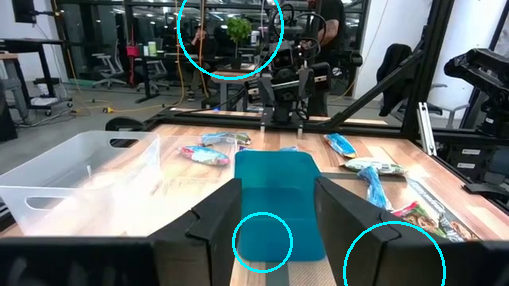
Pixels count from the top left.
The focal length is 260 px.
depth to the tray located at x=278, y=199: 0.430 m
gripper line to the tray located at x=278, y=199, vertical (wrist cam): Down 0.175 m
